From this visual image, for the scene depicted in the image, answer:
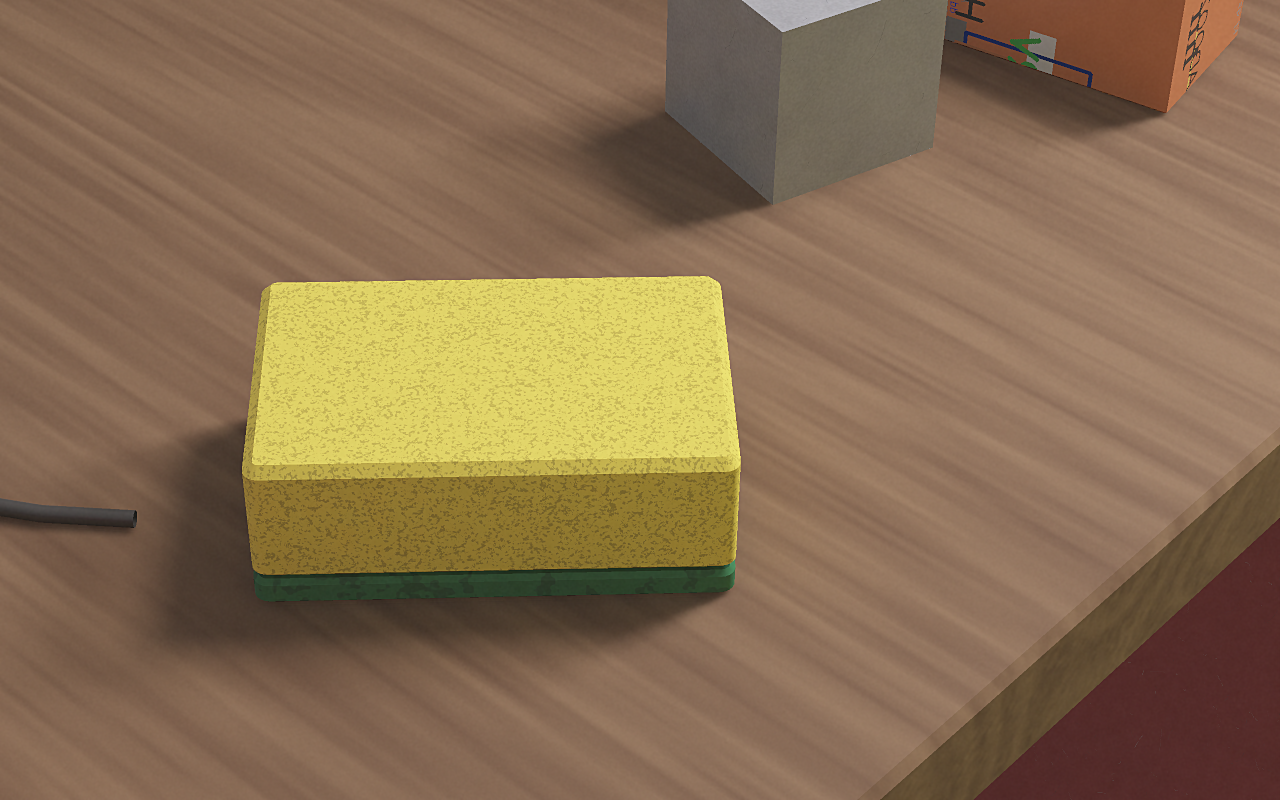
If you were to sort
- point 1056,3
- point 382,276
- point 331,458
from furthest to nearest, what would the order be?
point 1056,3
point 382,276
point 331,458

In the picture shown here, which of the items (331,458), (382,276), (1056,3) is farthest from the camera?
(1056,3)

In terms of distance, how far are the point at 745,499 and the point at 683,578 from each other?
0.104 ft

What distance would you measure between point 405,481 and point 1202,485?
0.165 meters

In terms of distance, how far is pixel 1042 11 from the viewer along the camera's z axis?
0.638 metres

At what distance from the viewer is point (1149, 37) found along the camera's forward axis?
62.5cm

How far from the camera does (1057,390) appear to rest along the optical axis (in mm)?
551

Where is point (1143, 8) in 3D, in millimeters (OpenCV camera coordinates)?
(121, -94, 622)

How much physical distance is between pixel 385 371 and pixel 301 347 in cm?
1.8

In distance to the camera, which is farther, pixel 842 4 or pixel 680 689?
pixel 842 4

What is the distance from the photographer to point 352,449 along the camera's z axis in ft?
1.579

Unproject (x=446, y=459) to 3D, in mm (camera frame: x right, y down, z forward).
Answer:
(-36, 11, 480)

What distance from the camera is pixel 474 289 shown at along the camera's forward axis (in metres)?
0.520

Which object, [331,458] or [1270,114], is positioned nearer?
[331,458]

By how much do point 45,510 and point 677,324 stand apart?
13.0cm

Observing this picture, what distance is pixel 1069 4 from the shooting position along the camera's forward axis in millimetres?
633

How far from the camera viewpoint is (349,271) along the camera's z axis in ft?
1.905

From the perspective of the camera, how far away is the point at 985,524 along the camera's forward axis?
1.700 ft

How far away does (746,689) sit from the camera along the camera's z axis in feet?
1.581

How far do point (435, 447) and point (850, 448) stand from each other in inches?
3.84

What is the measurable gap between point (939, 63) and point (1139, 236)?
0.062 m

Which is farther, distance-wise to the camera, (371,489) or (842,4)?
(842,4)

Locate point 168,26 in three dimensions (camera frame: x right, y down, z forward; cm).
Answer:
(-12.0, -9.5, 66.0)
